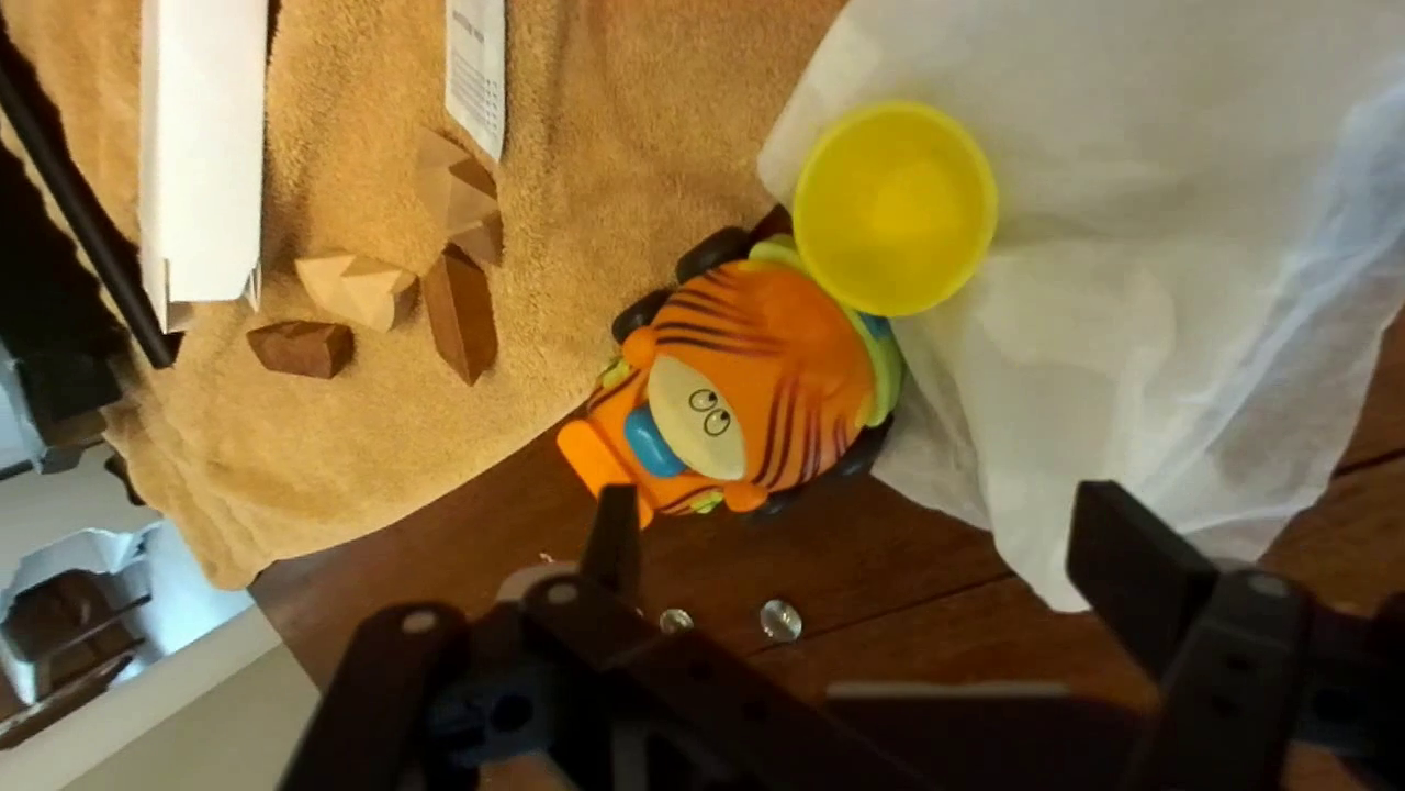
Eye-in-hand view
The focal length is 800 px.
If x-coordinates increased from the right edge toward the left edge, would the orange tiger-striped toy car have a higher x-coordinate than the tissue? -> yes
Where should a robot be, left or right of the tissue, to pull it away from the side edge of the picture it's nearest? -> left
